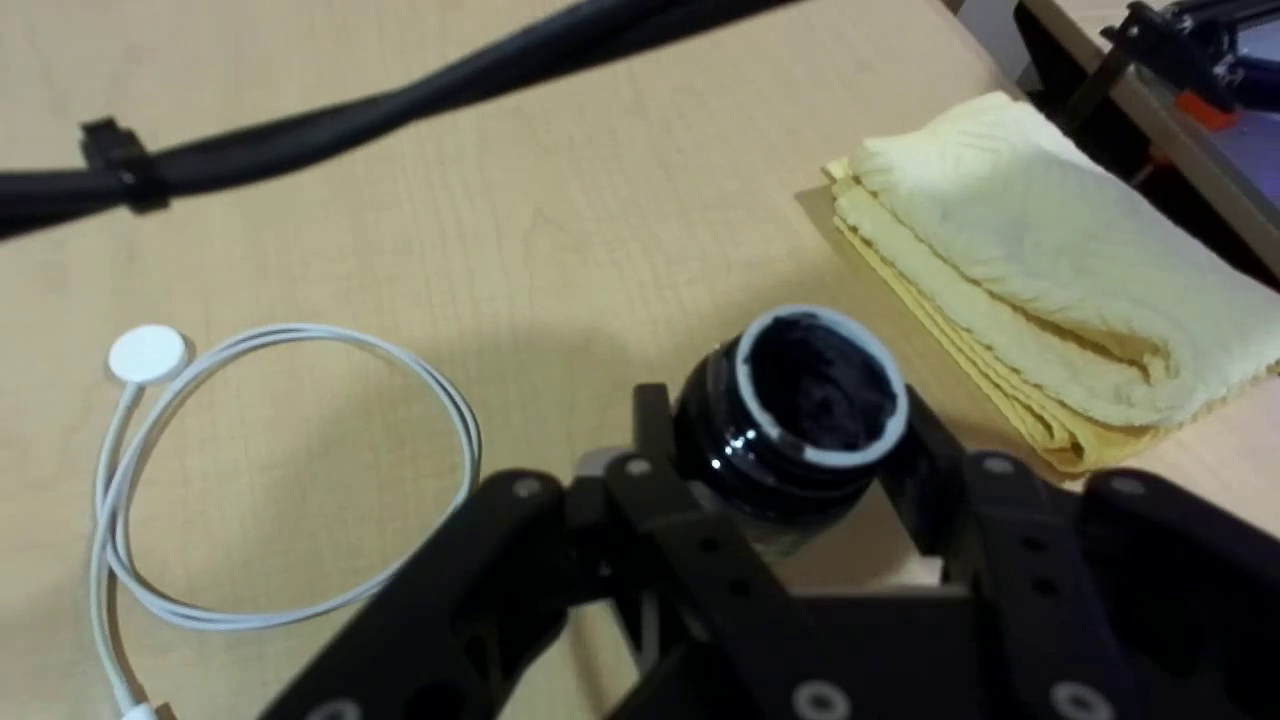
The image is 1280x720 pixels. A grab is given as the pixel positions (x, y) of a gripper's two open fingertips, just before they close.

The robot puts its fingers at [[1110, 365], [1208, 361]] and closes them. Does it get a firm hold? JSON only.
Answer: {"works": true}

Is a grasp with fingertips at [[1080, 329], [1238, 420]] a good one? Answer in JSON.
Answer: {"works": false, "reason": "slips"}

